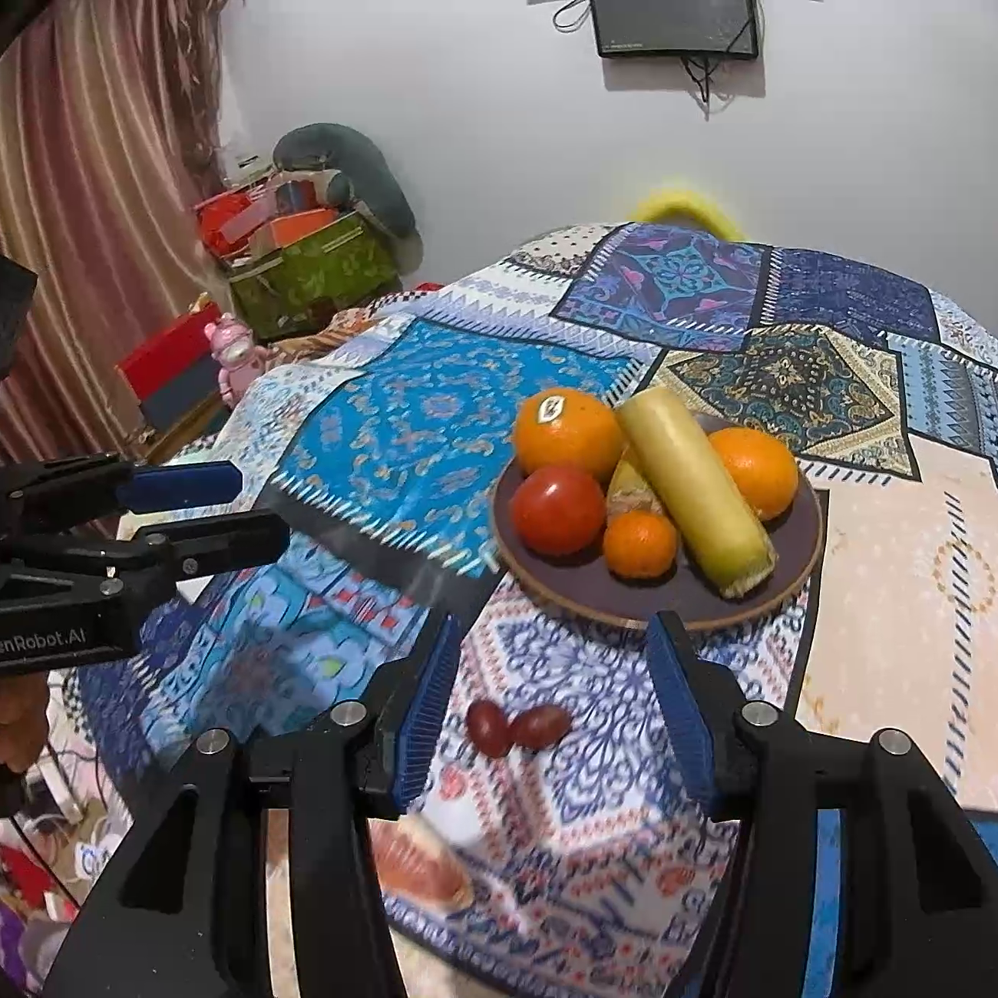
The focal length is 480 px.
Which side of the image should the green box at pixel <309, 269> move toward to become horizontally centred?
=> Right.
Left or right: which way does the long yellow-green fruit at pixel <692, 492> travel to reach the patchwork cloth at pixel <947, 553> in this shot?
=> Right.
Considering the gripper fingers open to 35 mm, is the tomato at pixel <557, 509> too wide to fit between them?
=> Yes.
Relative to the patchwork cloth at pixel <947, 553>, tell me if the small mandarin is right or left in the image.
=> Left.
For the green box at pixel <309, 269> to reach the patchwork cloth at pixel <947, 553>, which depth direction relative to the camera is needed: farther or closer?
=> Closer.
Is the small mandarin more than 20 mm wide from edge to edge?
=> Yes.
